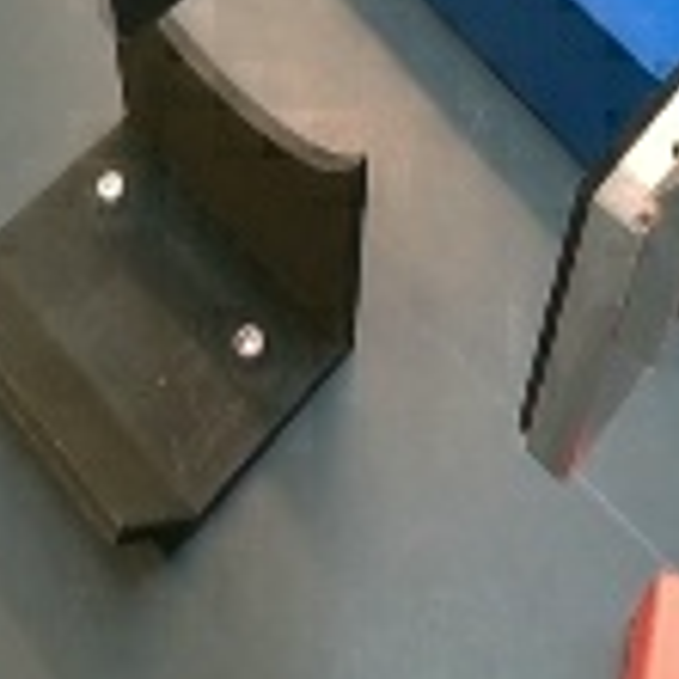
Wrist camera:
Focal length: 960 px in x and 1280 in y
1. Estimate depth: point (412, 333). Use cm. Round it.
Somewhere near 35 centimeters.
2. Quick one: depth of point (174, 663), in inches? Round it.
I'd say 11 inches.
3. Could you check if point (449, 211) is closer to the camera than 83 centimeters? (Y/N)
Y
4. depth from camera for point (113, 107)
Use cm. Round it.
Around 39 centimeters.
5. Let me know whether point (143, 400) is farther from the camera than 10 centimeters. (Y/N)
Y
